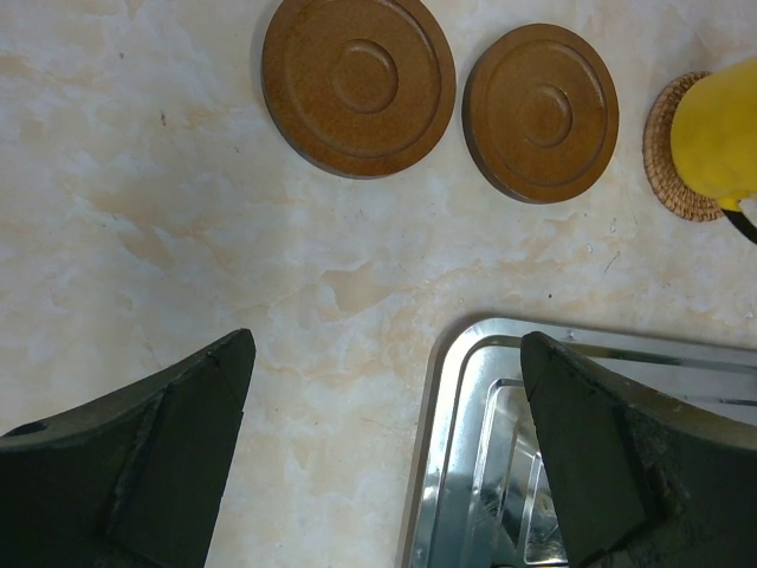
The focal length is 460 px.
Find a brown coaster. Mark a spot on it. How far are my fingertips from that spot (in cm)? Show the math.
Where the fingertips would meet: at (387, 344), depth ≈ 14.9 cm
Brown coaster: at (358, 71), depth ≈ 25.4 cm
Forward = object depth − fingertip depth = 25.4 − 14.9 = 10.5 cm
Right of the fingertips ≈ -1.5 cm
Down from the fingertips ≈ -13.7 cm
Distance = √(forward² + right² + down²) = √(10.5² + (-1.5)² + (-13.7)²) = 17.3 cm
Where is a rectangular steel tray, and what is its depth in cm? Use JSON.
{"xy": [479, 511], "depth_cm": 30.6}
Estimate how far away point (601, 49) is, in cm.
30.7
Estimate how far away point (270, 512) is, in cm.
26.7
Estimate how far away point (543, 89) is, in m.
0.289
